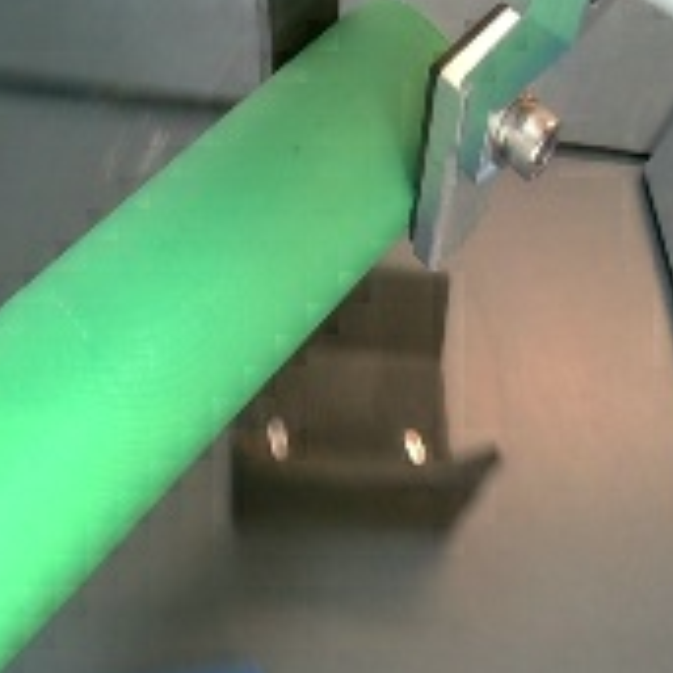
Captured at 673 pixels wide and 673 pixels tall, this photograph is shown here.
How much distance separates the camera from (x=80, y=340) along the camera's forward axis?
114 millimetres

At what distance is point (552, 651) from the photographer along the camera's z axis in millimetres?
326

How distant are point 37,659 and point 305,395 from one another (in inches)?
6.41

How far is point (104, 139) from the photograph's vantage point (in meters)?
0.42

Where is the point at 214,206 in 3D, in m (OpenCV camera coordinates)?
(-0.025, -0.020, 0.127)

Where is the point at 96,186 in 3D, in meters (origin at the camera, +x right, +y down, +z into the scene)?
(-0.159, -0.074, 0.400)

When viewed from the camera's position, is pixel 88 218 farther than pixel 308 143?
Yes

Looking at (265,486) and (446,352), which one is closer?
(265,486)

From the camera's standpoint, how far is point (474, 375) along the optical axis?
383 millimetres

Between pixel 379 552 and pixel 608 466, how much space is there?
146 millimetres

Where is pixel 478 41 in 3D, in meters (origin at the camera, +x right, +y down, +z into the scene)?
(0.027, -0.042, 0.114)

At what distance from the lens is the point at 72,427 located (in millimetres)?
111

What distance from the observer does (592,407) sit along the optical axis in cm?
38.5

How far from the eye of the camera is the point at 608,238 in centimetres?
44.1

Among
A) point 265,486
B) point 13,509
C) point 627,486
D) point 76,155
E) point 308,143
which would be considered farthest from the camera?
point 76,155

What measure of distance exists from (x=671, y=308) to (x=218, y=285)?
0.39m

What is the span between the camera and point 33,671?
0.954ft

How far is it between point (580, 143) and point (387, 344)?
0.716ft

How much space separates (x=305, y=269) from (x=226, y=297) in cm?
1.8

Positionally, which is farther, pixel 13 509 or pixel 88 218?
pixel 88 218

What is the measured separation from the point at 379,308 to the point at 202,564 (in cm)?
14.3

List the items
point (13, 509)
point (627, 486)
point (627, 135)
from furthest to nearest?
point (627, 135), point (627, 486), point (13, 509)

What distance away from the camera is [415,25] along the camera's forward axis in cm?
14.9
